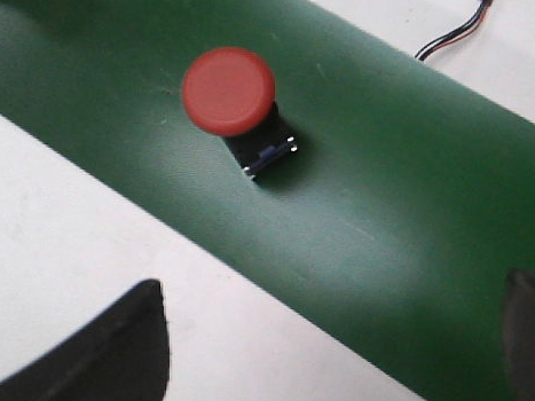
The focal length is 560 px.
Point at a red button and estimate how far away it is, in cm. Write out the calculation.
Pixel: (228, 86)
Edges: (182, 91), (274, 91)
Size in pixels = 274 - 182 = 92 px
Real size ≈ 3.4 cm
Distance from the camera = focal length * real size / size in pixels = 560 * 3.4 / 92 = 20.7 cm
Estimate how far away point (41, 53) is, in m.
0.319
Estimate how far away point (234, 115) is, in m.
0.208
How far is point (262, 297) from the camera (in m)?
0.346
